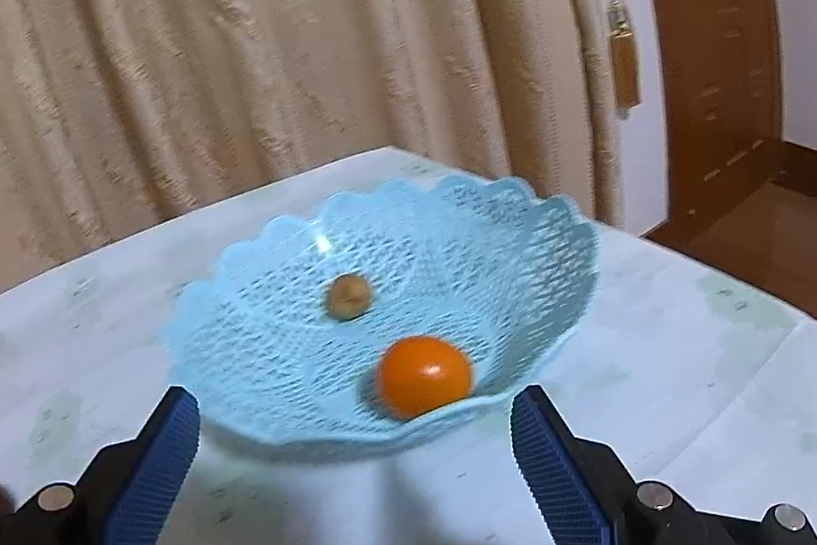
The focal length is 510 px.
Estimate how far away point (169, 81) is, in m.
0.72
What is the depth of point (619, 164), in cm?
93.9
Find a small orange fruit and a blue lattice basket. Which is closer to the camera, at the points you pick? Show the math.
Small orange fruit: pixel (422, 372), depth ≈ 20.8 cm
Blue lattice basket: pixel (487, 267), depth ≈ 29.5 cm
Depths: 20.8 < 29.5
Closer to the camera: small orange fruit
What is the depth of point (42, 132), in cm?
57.0
